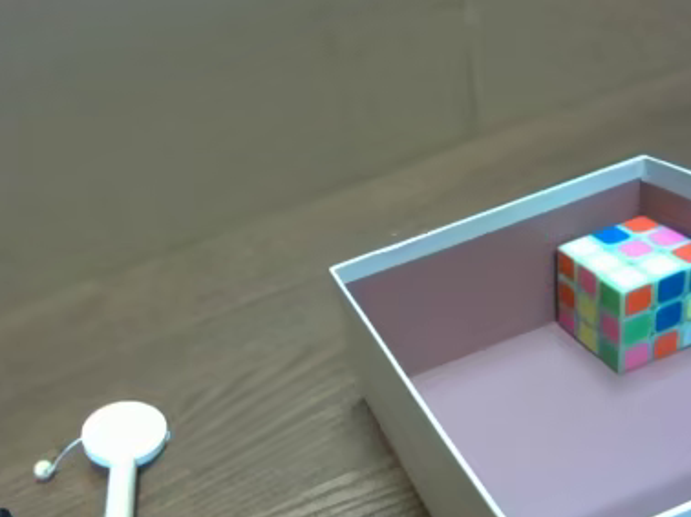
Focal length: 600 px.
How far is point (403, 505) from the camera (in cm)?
28.7
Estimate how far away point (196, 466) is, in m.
0.343
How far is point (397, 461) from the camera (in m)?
0.310
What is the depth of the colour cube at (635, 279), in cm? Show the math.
Physical span ≈ 7.6 cm
Endpoints: (616, 226), (664, 356)
Apparent span = √((664 − 616)² + (356 − 226)²) = 139 px
Depth = focal length × physical span / apparent span = 600 × 7.6 / 139 = 32.8 cm
